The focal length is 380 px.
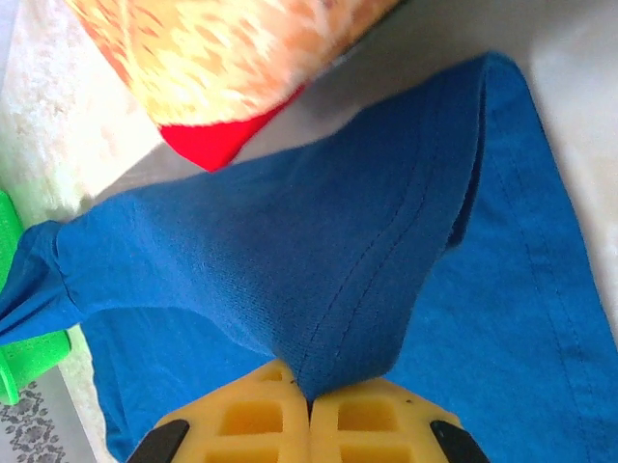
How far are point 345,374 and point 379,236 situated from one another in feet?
0.14

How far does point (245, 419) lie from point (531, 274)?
0.12 m

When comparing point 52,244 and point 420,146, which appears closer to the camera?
point 420,146

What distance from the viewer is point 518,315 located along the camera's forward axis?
0.15 meters

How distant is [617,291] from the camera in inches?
5.05

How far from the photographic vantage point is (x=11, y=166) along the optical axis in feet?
1.92

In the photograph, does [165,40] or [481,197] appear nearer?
[165,40]

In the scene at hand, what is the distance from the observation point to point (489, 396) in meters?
0.17

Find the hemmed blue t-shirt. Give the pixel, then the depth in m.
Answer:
(367, 251), 0.103 m

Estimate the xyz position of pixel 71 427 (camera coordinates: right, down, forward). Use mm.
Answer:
(-495, 402, 785)

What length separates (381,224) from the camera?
0.11 metres

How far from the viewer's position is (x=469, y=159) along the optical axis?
0.12m

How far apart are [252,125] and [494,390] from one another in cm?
15.0

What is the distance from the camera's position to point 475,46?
136 millimetres

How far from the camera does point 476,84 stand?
0.13m

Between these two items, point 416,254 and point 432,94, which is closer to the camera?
point 416,254

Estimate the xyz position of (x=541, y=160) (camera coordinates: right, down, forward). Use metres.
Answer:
(0.081, -0.026, 0.131)

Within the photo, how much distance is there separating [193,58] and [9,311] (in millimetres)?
484
